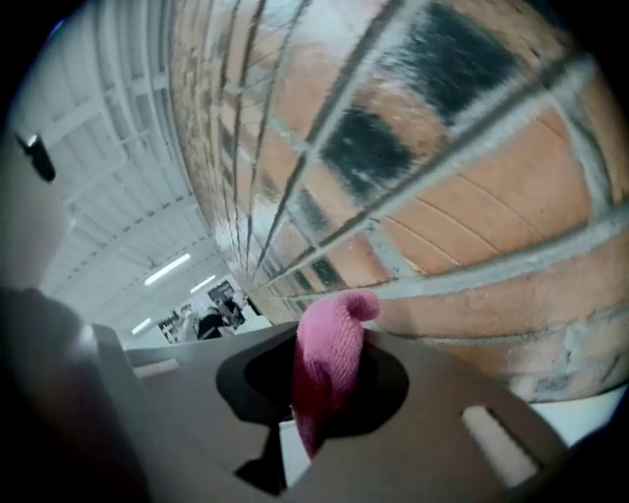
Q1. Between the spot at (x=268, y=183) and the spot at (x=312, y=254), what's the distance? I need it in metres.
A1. approximately 0.09 metres

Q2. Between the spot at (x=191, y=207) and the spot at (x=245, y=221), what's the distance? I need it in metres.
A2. approximately 2.34 metres

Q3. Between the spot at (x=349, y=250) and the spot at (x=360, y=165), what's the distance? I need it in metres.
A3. approximately 0.07 metres

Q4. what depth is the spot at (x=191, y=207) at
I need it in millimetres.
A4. approximately 1786 millimetres

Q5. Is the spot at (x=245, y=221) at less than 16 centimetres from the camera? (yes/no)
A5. no

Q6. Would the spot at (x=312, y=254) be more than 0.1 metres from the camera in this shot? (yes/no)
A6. yes

